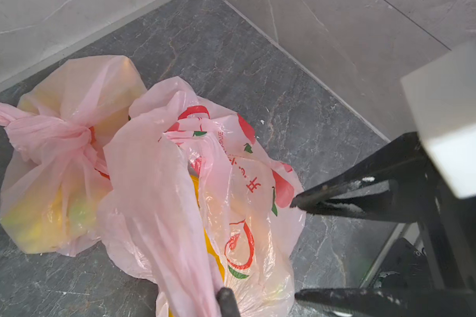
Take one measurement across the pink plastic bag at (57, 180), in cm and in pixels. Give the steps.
True size ≈ 23.9 cm
Opposite edges: (37, 86), (73, 255)
Size in pixels = √((73 - 37)² + (255 - 86)²) = 173 px
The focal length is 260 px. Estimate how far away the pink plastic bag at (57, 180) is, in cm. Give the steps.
Distance from the camera = focal length × true size / size in pixels = 260 × 23.9 / 173 = 35.9 cm
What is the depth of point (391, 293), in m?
0.12
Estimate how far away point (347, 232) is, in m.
0.49
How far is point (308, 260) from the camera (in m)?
0.46
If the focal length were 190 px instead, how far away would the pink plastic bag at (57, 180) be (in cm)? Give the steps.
Distance from the camera = focal length × true size / size in pixels = 190 × 23.9 / 173 = 26.2 cm
